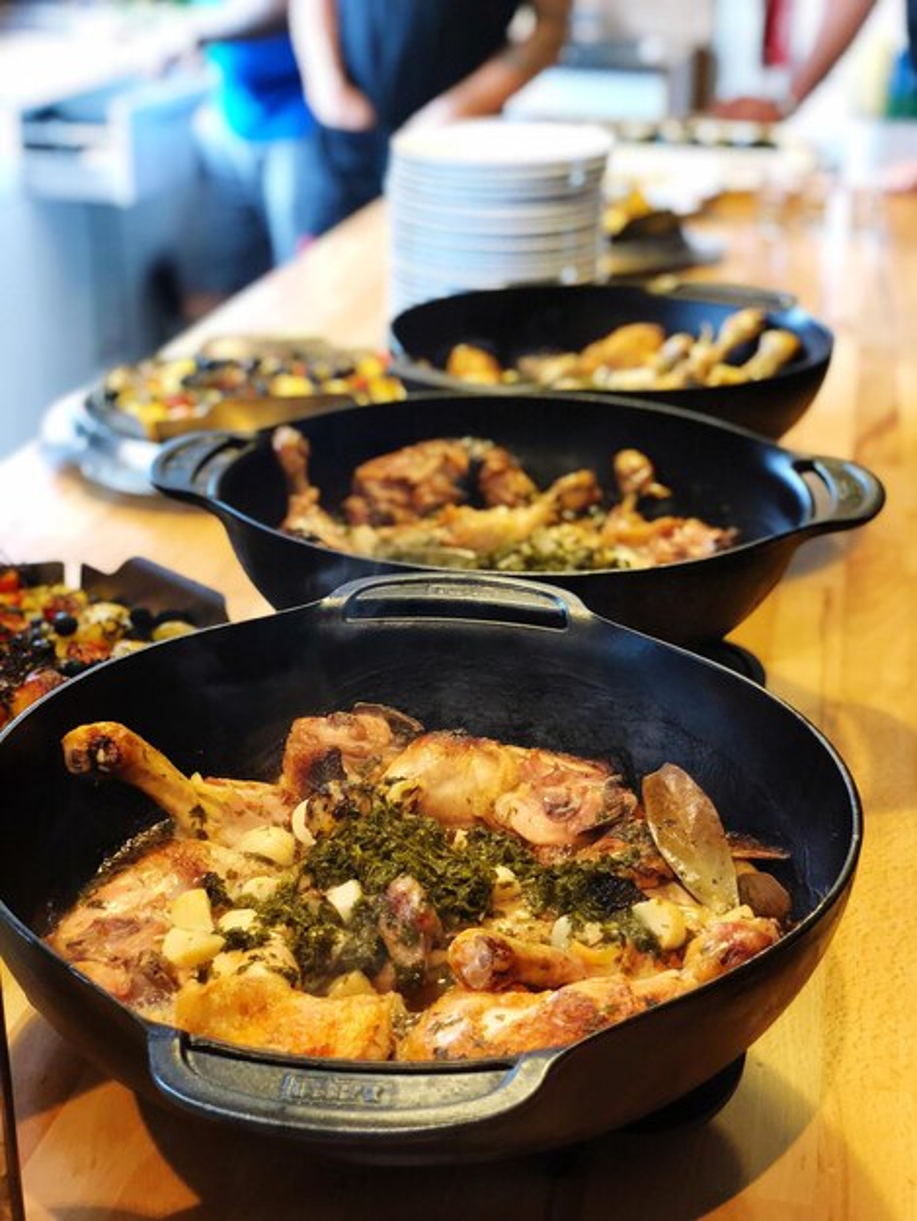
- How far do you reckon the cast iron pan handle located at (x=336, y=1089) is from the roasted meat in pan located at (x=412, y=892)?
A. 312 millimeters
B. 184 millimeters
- B
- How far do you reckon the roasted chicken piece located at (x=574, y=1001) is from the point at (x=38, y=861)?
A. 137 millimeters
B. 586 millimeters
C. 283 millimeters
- C
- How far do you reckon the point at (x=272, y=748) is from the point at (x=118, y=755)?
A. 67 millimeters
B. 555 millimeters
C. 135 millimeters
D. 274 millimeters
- C
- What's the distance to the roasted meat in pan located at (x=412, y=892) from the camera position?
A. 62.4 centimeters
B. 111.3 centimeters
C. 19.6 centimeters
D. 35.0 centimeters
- B
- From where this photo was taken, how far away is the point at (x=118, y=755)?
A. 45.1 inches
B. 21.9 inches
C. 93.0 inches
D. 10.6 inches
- A
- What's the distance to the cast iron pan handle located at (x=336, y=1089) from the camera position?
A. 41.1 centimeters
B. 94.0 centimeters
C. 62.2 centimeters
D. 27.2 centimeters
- B
